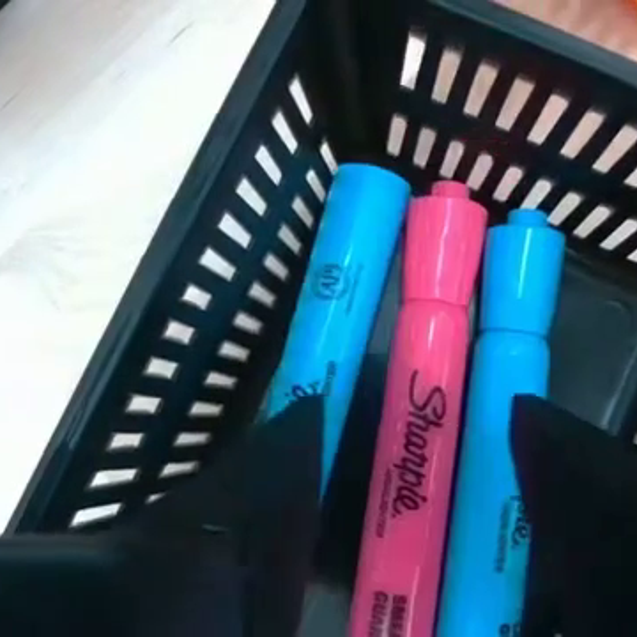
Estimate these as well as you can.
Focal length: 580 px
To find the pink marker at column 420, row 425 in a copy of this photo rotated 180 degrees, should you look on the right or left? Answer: Left
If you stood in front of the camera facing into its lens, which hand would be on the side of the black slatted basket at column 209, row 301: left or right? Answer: Right
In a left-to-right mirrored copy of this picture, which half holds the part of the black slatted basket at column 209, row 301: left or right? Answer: Right
